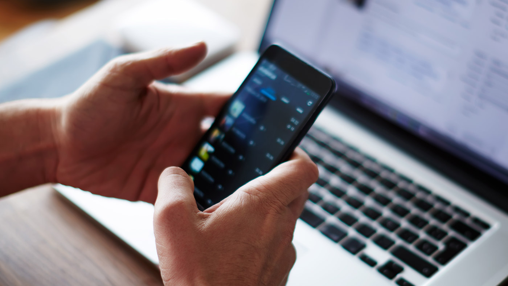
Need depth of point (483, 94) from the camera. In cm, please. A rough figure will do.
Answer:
47 cm
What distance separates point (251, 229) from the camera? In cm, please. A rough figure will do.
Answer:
38 cm
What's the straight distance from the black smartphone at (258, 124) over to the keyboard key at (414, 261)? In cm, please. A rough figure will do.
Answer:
15 cm
